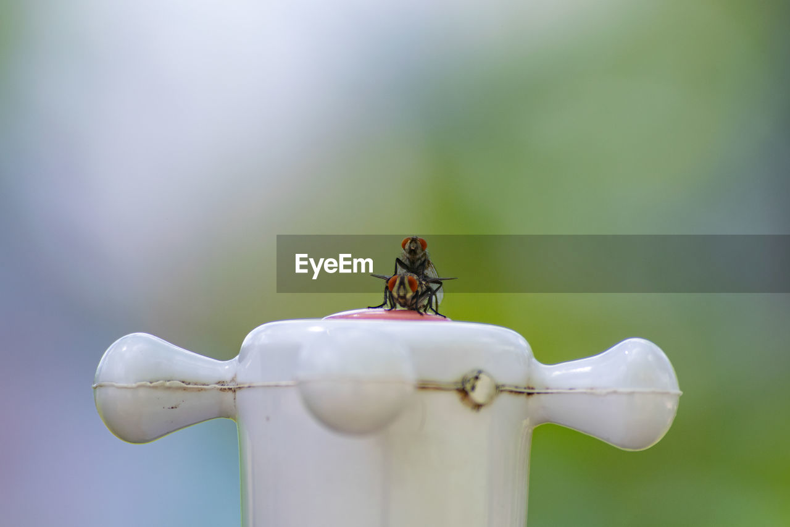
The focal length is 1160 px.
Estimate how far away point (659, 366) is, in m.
0.110
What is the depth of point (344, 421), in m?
0.100
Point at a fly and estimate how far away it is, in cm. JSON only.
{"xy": [410, 292], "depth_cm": 12.2}
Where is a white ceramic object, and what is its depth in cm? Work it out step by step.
Location: (386, 414)
Opposite edges: (102, 414), (671, 417)
Apparent size = √((671 - 102)² + (417 - 414)²) = 569 px
Physical size ≈ 5.4 cm
Distance from the camera = focal length × physical size / apparent size = 1160 × 5.4 / 569 = 11.0 cm
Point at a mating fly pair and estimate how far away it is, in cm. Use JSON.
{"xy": [413, 280], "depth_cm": 12.2}
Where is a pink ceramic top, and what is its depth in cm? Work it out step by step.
Location: (389, 315)
Opposite edges: (326, 316), (449, 320)
Apparent size = √((449 - 326)² + (320 - 316)²) = 123 px
Physical size ≈ 1.2 cm
Distance from the camera = focal length × physical size / apparent size = 1160 × 1.2 / 123 = 11.3 cm
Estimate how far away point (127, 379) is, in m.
0.112
